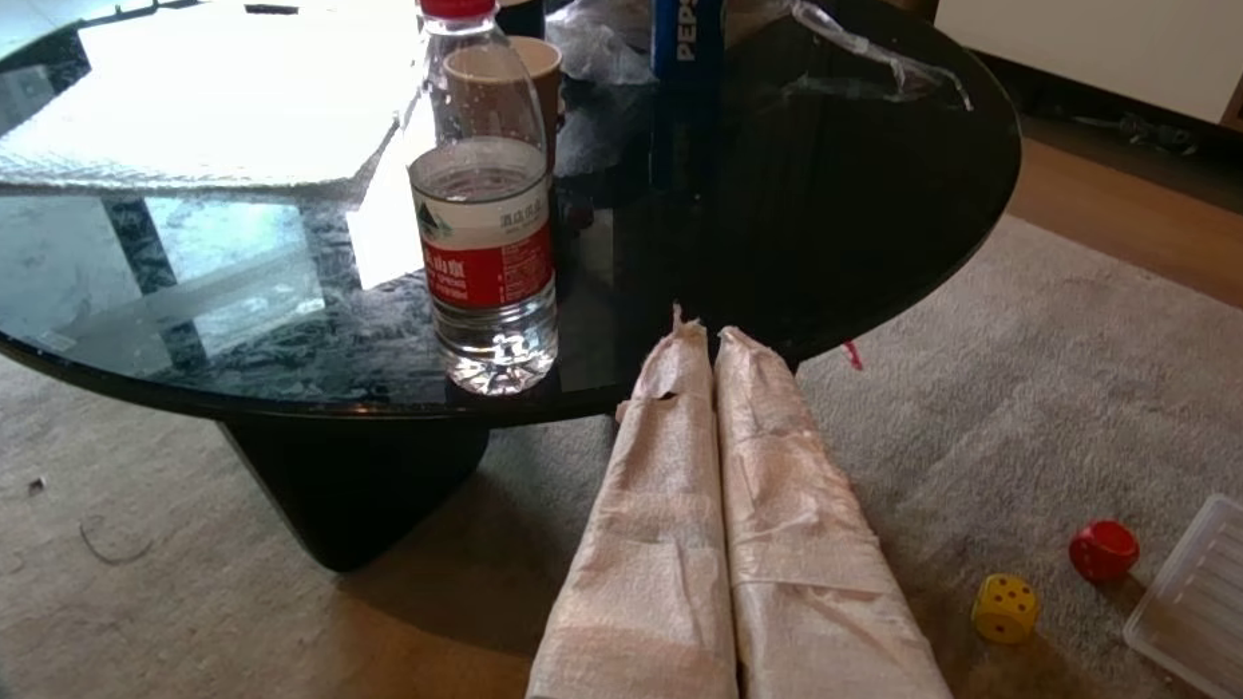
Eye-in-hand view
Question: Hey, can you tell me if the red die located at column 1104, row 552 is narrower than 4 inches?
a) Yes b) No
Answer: a)

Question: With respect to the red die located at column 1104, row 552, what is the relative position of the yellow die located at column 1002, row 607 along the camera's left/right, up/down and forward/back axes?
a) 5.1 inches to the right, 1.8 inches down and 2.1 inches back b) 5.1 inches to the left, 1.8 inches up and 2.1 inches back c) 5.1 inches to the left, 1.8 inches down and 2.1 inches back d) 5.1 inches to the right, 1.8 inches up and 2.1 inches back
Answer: c)

